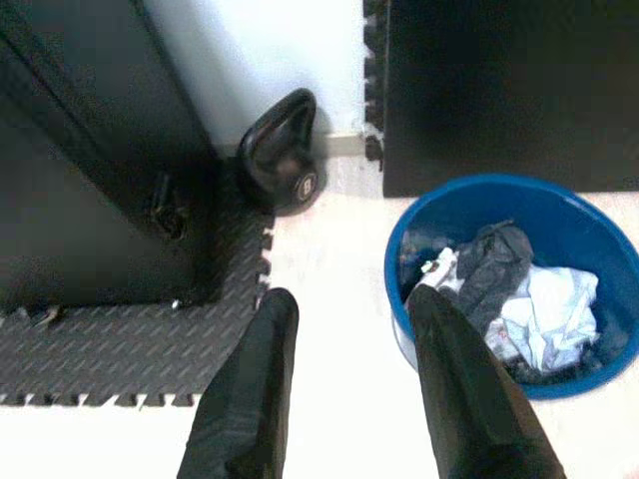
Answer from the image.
1. What distance separates the black kettlebell @ x=281, y=154 from the camera? Don't use digits.
eighty-three centimetres
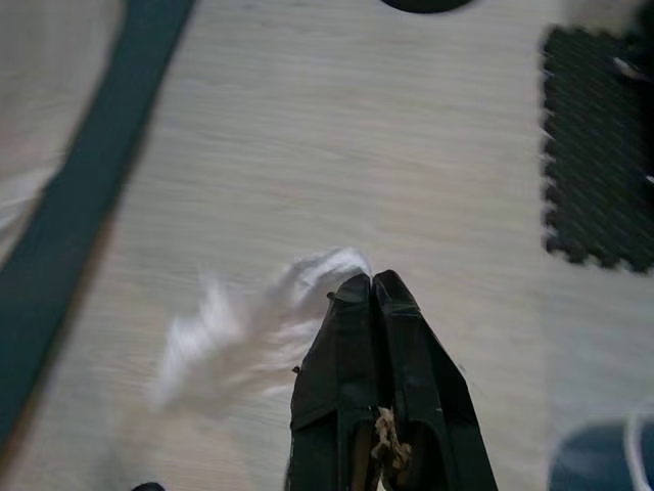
2. What distance separates the spot at x=300, y=96 from the camera? Don't use digits.
ninety-seven centimetres
